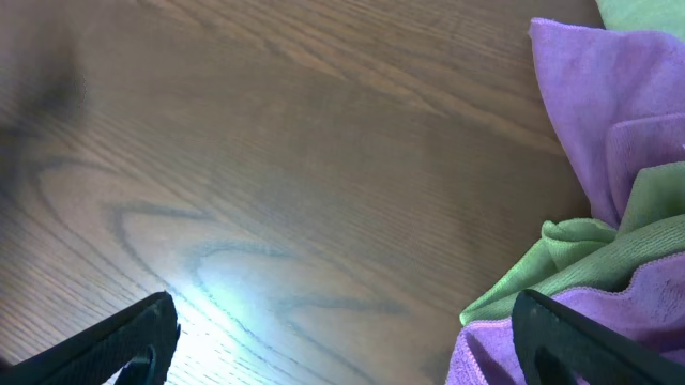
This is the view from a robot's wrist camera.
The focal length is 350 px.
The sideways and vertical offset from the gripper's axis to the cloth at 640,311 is 193 mm right and 91 mm down.
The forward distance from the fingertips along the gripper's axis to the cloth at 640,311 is 98 mm.
